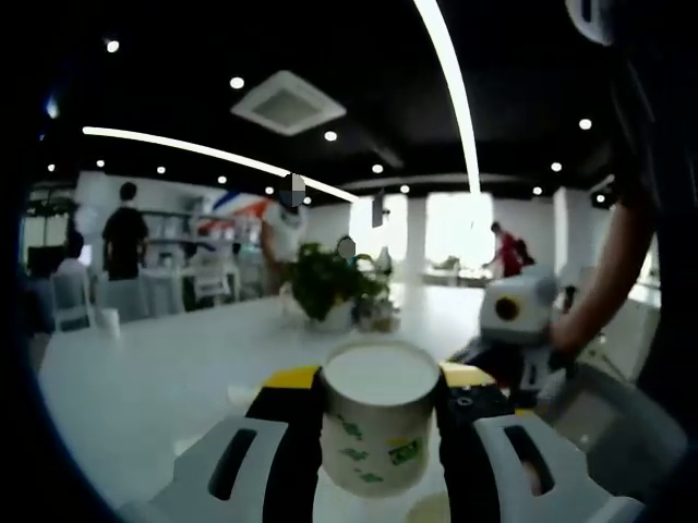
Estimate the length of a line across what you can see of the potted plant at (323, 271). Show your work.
True span ≈ 27.4 cm
Opposite edges: (300, 247), (355, 303)
Apparent span = √((355 − 300)² + (303 − 247)²) = 78 px
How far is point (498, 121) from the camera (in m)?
2.368
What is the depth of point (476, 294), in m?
1.537
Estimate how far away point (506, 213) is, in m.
4.598
